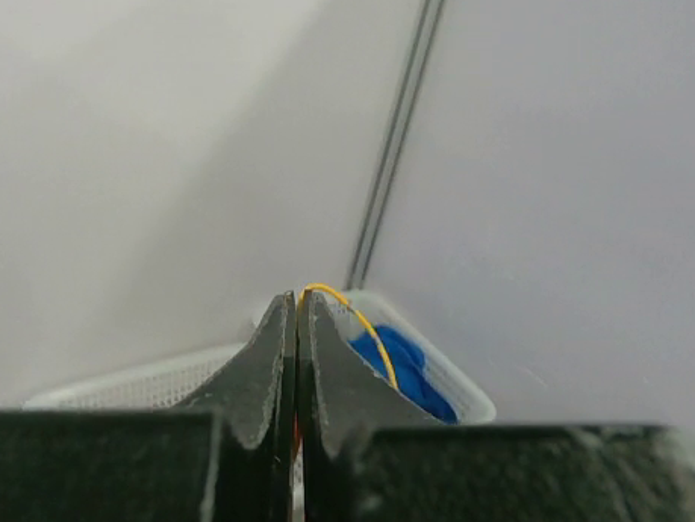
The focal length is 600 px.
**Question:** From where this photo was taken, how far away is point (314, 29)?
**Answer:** About 30.6 inches.

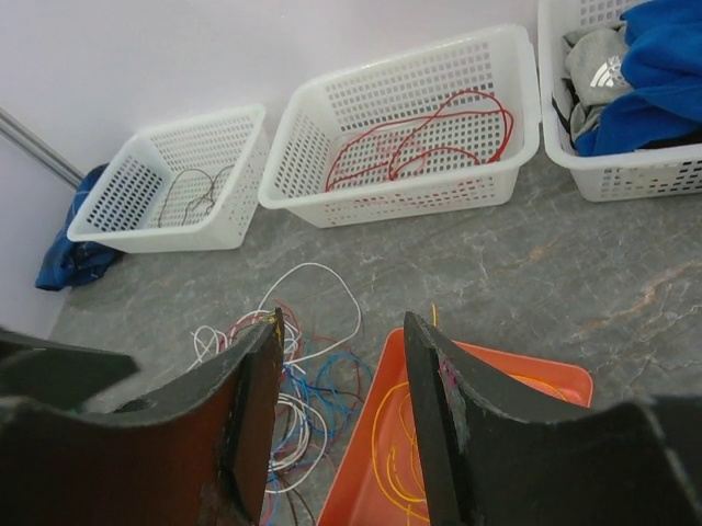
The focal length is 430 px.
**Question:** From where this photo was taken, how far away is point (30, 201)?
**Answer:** About 33.7 inches.

